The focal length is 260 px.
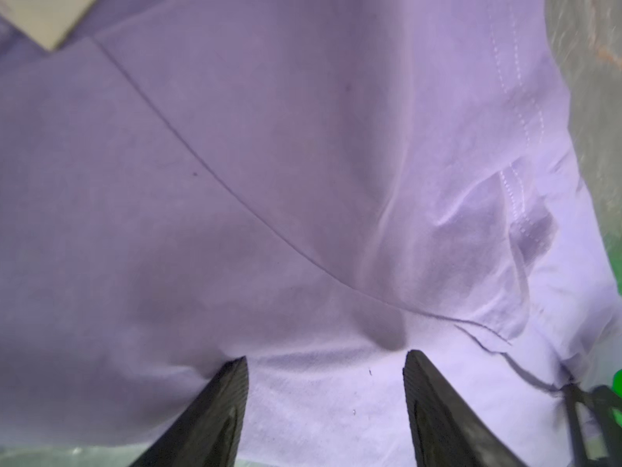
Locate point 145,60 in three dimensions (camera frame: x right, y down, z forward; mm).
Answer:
(-42, -42, 68)

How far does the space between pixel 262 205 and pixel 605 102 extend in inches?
9.93

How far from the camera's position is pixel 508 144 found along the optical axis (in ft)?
0.35

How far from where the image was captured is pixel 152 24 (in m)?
0.07

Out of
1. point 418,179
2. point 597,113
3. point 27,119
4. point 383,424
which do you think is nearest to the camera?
point 27,119

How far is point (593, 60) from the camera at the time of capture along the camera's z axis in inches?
5.99

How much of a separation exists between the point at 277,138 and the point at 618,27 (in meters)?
0.25

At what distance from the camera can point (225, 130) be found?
0.258 feet

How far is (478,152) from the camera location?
104mm

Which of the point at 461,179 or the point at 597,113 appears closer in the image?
the point at 461,179

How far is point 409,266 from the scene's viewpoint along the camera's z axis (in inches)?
4.25

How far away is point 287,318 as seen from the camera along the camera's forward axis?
101 millimetres

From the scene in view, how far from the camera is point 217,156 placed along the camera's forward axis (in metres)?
0.08

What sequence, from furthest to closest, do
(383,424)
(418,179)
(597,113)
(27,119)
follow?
1. (597,113)
2. (383,424)
3. (418,179)
4. (27,119)

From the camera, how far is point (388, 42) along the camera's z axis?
0.08 m

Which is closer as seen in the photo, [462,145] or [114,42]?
[114,42]

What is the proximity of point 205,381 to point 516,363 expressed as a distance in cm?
18.5

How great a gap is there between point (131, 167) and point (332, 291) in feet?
0.25

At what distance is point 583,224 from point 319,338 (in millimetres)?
204

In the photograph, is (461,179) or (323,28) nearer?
(323,28)

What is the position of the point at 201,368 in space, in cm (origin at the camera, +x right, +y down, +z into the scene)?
(-3.7, 4.3, 9.4)

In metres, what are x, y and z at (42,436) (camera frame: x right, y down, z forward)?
(-0.076, 0.054, 0.082)
